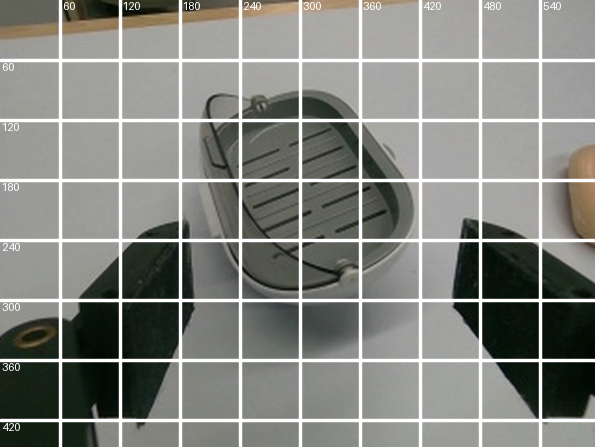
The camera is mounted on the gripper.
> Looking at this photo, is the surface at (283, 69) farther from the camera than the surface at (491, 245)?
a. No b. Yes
b.
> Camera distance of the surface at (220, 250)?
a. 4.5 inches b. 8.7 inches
b.
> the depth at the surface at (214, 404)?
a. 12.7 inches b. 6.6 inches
b.
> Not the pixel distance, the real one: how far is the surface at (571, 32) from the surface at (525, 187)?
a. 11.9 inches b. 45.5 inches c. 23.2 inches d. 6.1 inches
a.
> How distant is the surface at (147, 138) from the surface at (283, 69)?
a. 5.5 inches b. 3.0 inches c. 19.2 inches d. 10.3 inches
a.
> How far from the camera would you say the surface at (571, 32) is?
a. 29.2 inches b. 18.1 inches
b.
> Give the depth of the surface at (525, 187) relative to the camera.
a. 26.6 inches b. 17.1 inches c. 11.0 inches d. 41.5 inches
c.
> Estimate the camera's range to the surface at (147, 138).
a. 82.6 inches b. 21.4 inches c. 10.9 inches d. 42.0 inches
c.
